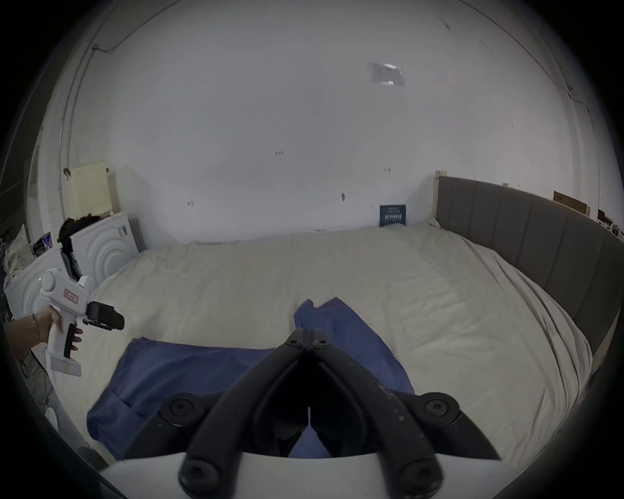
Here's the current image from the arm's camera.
Give the 3D distance separating point [437, 301] and point [439, 146]. Answer: 40.9 in
Give the 3D distance separating point [406, 375] and point [338, 95]. Answer: 47.6 in
Give the 3D distance separating point [334, 196] and point [465, 206]. Answer: 27.7 in
How much distance separates the camera from point [338, 95]? Answer: 30.8 in
How far back from the lens is point [334, 196]? Answer: 40.0 in
Going by depth from the camera, is point [406, 375] the nearer one relative to point [465, 206]? True or false? Answer: True
